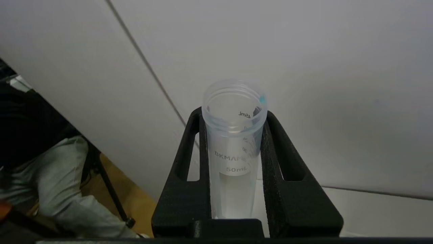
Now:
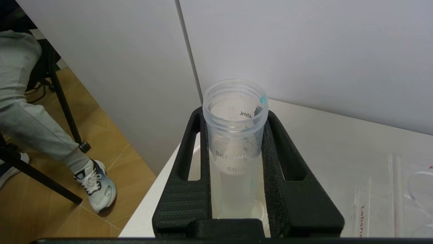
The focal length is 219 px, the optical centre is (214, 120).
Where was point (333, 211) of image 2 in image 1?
on the gripper
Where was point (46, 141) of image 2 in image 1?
[99, 226]
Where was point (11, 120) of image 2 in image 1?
[71, 216]
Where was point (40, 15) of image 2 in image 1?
[95, 140]
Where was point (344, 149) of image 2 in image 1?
hidden
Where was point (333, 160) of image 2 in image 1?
hidden
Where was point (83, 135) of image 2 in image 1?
[127, 210]
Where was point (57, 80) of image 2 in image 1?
[100, 164]
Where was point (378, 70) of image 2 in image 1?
[328, 159]
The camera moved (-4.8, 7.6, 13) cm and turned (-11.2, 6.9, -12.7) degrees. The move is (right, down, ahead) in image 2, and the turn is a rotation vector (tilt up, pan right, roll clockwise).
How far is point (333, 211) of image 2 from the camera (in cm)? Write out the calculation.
Match in image 1: it moves with the camera, so can't triangulate
Depth by eye ≈ 6.6 cm
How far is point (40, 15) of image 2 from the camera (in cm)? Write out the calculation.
Match in image 1: (95, 140)
Lens distortion: small
Corrected for the turn = (95, 140) rotated by (11.2, -6.9, 12.7) degrees = (60, 65)
Parallax in y = 65 - 15 = 50 px
Pixels from centre = 65 - 120 = -55 px
Depth = (focal length * move down - pixels from centre * move ahead) / parallax = (219 * 7.6 - (-55) * 13) / 50 = (1664.4 - (-715)) / 50 = 2379.4 / 50 = 47.6 cm
